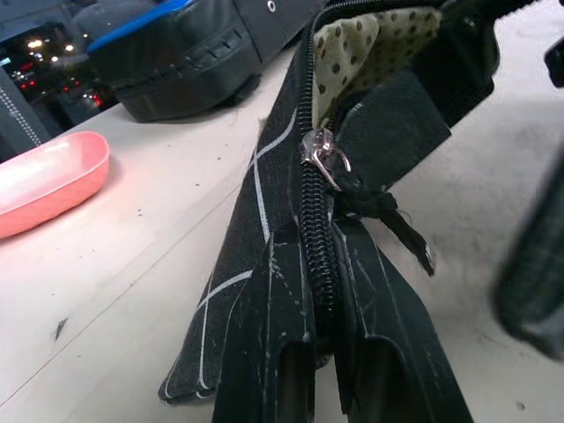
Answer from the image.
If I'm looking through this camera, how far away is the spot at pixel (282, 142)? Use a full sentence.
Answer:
Along the camera's viewing axis, the spot at pixel (282, 142) is 4.1 in out.
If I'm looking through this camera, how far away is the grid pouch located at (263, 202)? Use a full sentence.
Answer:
Along the camera's viewing axis, the grid pouch located at (263, 202) is 4.2 in out.
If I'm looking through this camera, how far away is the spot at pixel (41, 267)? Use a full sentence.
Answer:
Along the camera's viewing axis, the spot at pixel (41, 267) is 10.4 in out.
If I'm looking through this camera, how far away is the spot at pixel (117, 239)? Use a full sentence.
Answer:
Along the camera's viewing axis, the spot at pixel (117, 239) is 10.5 in out.
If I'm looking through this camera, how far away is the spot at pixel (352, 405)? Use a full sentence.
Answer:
Along the camera's viewing axis, the spot at pixel (352, 405) is 2.6 in out.
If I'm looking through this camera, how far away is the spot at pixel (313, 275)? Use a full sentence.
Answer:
Along the camera's viewing axis, the spot at pixel (313, 275) is 2.7 in out.
